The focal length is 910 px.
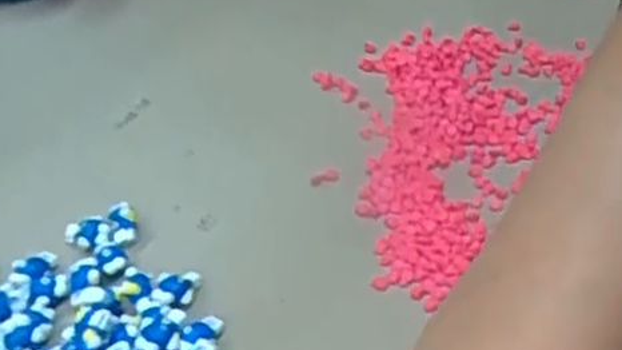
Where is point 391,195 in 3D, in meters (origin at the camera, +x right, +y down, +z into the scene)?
(0.040, 0.010, 0.447)

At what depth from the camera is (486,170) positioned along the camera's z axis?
457 mm

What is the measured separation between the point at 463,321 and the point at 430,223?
0.192 m

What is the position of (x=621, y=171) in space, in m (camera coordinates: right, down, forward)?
(0.082, -0.001, 0.233)

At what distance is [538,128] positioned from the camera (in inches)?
18.62

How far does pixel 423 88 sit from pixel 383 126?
0.109ft

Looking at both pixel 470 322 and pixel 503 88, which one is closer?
pixel 470 322

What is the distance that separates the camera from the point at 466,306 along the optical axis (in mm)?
238

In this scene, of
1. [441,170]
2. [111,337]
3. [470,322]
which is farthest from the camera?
[441,170]

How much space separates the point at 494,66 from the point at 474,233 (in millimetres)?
143

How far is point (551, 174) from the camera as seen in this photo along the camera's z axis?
0.247m

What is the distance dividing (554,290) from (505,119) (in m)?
0.267

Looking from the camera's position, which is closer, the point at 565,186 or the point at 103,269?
the point at 565,186

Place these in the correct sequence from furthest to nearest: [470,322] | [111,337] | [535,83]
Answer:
[535,83]
[111,337]
[470,322]

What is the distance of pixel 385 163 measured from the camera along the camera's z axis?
464 millimetres

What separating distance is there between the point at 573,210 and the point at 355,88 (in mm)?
294

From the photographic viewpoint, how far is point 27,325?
398 millimetres

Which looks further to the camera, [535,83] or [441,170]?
[535,83]

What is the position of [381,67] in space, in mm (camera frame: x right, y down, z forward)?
(42, -64, 539)

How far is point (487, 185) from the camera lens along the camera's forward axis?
445 mm

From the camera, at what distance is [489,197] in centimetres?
43.9

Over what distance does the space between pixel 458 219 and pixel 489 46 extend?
0.152 meters

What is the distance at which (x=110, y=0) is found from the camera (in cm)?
67.3
